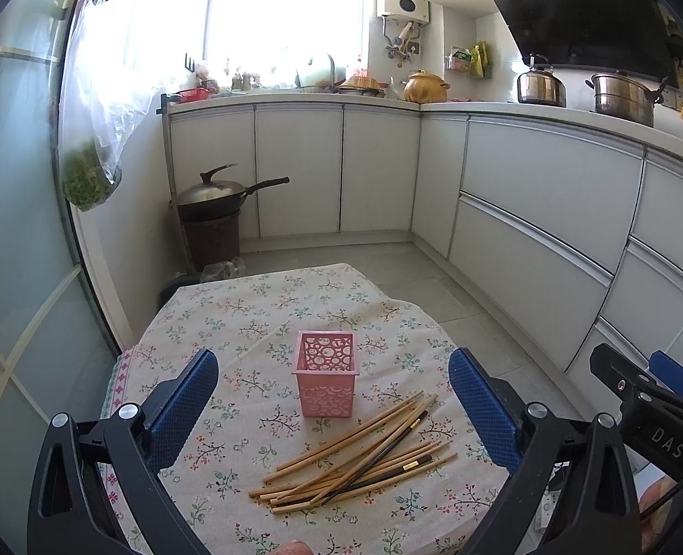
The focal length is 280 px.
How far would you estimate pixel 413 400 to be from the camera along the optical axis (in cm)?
38.8

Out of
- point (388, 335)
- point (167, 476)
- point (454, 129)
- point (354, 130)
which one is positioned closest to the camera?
point (167, 476)

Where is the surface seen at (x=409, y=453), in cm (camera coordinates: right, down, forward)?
(8.8, 22.6, 30.6)

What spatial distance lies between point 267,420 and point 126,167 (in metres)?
0.84

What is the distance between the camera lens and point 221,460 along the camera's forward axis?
0.923 feet

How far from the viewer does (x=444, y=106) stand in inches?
39.39

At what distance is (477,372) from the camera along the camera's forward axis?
9.0 cm

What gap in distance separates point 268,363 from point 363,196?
111.5cm

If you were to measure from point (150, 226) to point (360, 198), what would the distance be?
981mm

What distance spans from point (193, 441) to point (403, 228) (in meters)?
1.44

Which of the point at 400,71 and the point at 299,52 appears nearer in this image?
the point at 299,52

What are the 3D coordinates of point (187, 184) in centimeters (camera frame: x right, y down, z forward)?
(-71.2, -42.9, 112.4)

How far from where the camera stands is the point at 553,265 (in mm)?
653

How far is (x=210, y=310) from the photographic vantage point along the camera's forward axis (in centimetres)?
54.4

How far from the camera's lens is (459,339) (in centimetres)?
89.1

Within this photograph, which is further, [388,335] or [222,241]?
[222,241]

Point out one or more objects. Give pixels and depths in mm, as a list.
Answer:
- pink perforated plastic square holder (327,377): 316 mm
- floral-cloth-covered table (224,312): 543 mm

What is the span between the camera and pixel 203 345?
0.46 meters
